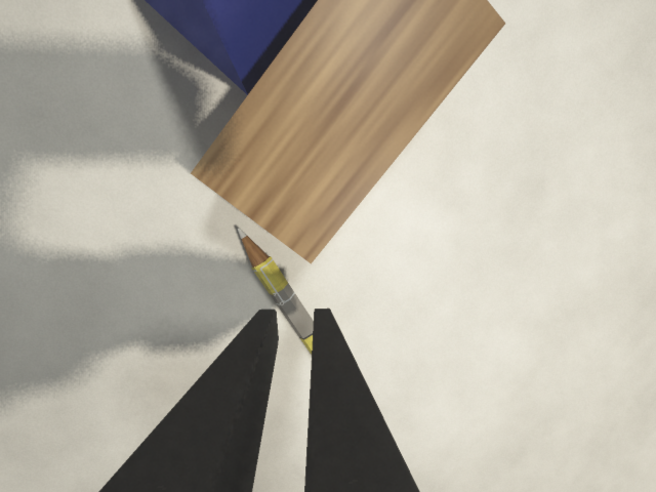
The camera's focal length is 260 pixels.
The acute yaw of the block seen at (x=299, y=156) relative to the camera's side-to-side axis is 51°.
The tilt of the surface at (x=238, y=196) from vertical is 90°.
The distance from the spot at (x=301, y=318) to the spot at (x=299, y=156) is 75mm.
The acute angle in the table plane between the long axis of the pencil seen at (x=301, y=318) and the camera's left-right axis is 60°.
